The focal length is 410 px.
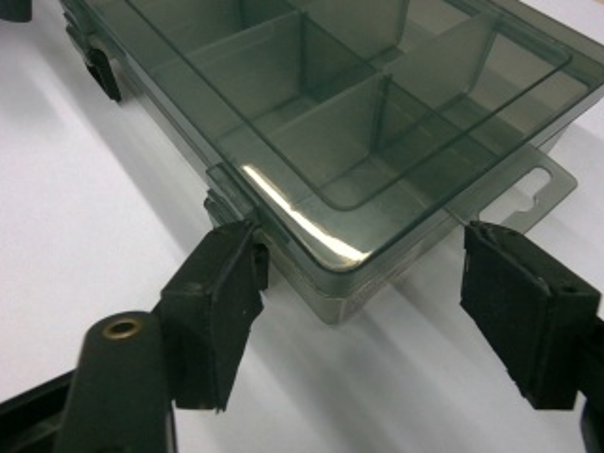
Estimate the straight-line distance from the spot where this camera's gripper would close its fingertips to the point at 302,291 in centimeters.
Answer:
3.1

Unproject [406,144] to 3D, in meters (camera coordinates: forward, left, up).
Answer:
(0.150, -0.039, 0.031)

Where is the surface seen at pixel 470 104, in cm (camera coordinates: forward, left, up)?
(18.6, -7.9, 5.7)

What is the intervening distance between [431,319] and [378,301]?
19mm

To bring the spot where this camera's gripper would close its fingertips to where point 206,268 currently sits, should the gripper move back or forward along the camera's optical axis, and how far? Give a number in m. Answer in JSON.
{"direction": "back", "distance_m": 0.038}

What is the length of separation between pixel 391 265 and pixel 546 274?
0.045 m

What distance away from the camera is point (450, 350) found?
0.430 feet

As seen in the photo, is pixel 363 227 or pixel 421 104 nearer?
pixel 363 227

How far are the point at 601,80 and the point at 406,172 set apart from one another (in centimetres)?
8.5

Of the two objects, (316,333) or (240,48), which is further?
(240,48)

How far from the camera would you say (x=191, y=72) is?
0.136 metres

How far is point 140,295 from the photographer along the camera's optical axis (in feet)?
0.474

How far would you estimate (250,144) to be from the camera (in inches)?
4.66

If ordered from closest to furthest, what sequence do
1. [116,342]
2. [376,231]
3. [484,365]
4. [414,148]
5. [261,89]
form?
[116,342] < [376,231] < [484,365] < [414,148] < [261,89]

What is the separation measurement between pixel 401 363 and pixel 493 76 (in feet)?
0.441

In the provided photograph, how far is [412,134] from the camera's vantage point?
5.67 inches

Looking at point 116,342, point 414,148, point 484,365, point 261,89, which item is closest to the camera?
point 116,342

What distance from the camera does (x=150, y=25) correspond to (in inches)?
5.90

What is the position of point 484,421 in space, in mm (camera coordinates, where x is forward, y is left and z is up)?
(120, -55, -59)

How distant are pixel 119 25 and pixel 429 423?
17.0 cm

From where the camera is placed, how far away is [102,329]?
6.5 centimetres

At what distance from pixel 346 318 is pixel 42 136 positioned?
0.154 meters

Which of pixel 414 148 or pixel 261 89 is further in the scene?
pixel 261 89

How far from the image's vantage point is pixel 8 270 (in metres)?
0.151

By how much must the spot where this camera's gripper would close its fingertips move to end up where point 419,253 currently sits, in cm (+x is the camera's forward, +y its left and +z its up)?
(3.0, -2.6, -0.3)

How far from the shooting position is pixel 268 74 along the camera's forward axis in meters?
0.174

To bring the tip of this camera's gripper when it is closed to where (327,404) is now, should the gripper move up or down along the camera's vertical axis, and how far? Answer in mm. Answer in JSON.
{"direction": "down", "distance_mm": 48}
